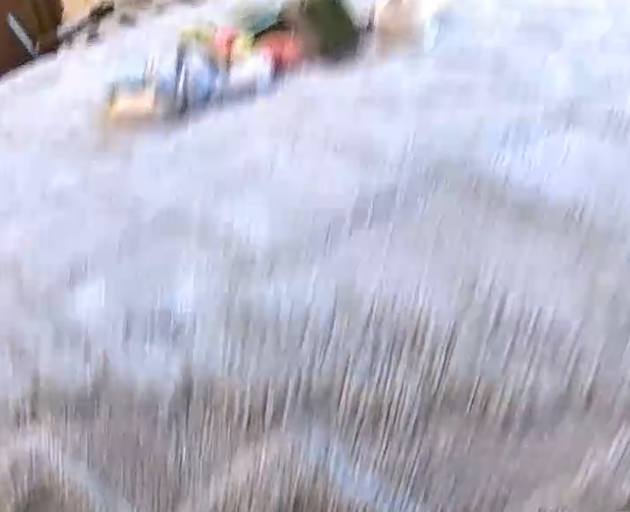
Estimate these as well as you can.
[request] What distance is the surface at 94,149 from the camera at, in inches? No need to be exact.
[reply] The surface at 94,149 sits about 13in away.
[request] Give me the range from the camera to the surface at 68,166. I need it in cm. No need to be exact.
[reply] 33cm or so.
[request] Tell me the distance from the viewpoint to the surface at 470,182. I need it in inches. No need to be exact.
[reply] It's 7in away.
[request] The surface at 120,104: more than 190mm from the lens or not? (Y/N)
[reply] Y
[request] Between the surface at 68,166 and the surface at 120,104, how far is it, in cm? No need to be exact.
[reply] My estimate is 6cm.
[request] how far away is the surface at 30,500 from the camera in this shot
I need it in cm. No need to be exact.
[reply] 17cm or so.
